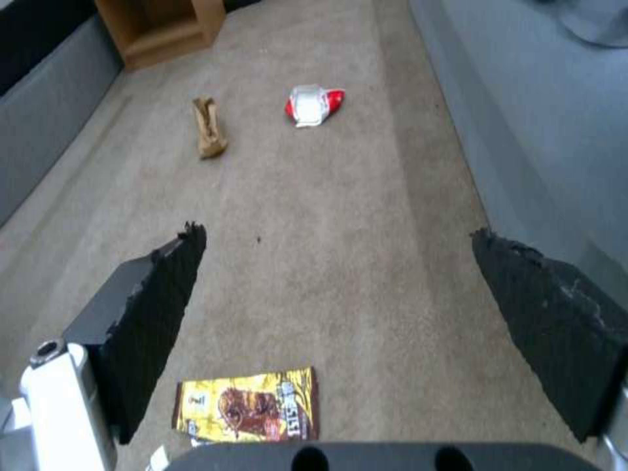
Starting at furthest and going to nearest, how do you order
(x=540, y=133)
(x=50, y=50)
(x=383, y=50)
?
(x=50, y=50) → (x=383, y=50) → (x=540, y=133)

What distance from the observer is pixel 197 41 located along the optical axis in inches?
53.09

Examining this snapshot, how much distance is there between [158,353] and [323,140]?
0.725 meters

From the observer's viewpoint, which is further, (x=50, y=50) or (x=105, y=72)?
(x=105, y=72)

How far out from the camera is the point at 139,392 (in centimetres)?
7.7

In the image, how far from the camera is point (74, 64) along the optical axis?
47.26 inches

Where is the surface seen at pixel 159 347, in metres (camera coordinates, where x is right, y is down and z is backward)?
(-0.042, 0.022, -0.086)

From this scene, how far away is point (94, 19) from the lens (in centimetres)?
133.7

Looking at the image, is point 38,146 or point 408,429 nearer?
point 408,429

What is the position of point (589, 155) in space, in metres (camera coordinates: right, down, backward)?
(0.203, -0.045, -0.232)

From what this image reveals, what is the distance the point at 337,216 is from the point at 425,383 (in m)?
0.289

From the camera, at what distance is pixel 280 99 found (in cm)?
95.0

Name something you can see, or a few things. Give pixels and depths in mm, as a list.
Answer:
- yellow wrapper (244, 414): 445 mm

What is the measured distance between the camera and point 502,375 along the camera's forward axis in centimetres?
40.1

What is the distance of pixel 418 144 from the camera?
0.683 m

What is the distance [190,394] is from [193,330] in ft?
0.344

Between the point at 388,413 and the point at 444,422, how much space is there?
68 millimetres

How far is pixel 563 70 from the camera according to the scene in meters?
0.249
